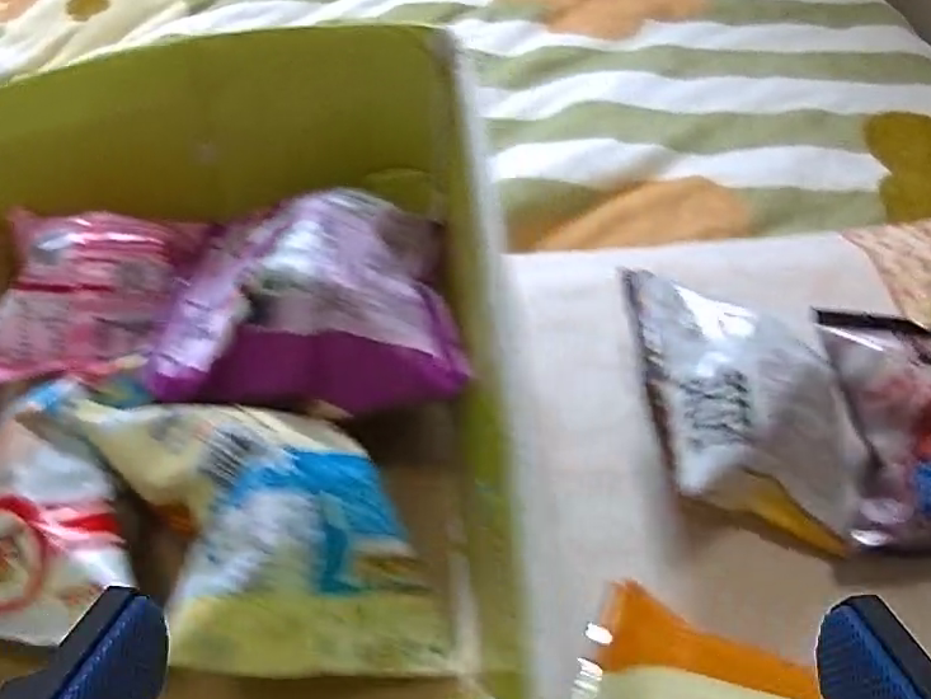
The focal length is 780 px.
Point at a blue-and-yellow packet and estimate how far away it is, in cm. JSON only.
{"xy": [294, 540], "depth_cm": 22.9}
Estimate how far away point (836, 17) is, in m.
0.97
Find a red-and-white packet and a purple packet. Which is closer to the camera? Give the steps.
Red-and-white packet: pixel (27, 534), depth ≈ 23.7 cm
Purple packet: pixel (313, 312), depth ≈ 29.0 cm
Depths: 23.7 < 29.0
Closer: red-and-white packet
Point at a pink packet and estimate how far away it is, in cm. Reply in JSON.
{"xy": [59, 299], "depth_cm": 29.9}
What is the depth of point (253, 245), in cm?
33.0
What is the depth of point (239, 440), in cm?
24.1
